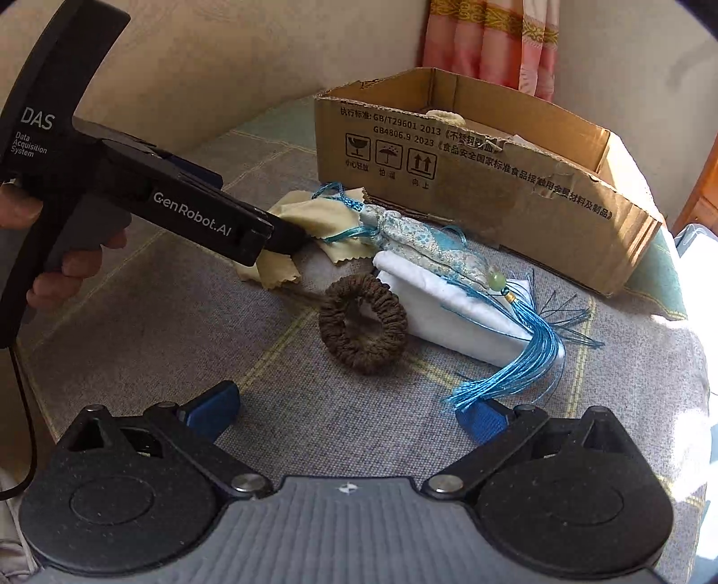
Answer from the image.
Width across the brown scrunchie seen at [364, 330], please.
4.1 cm
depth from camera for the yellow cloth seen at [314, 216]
18.4 cm
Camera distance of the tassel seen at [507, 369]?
12.9 cm
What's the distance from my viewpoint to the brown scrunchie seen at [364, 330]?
16.2 cm
